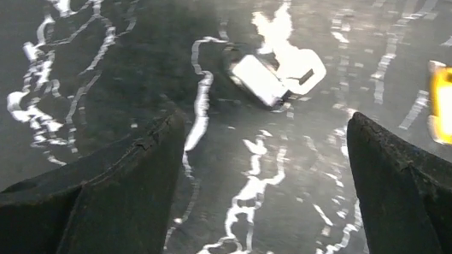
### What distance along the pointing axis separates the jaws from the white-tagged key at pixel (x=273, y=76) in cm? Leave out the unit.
5.6

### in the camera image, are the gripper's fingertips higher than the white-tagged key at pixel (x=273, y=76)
no

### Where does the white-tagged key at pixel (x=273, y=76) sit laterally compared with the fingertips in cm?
right by 0.4

